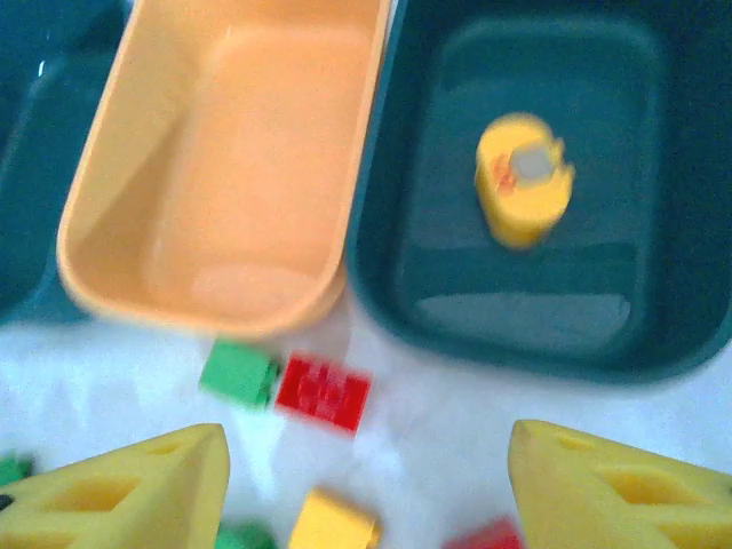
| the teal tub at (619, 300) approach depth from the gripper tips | 14 centimetres |
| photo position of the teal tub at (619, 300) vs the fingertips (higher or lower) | Higher |
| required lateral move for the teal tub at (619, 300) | Right |
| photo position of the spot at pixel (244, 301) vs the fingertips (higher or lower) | Higher |
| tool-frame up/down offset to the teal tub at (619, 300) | Down 4 centimetres |
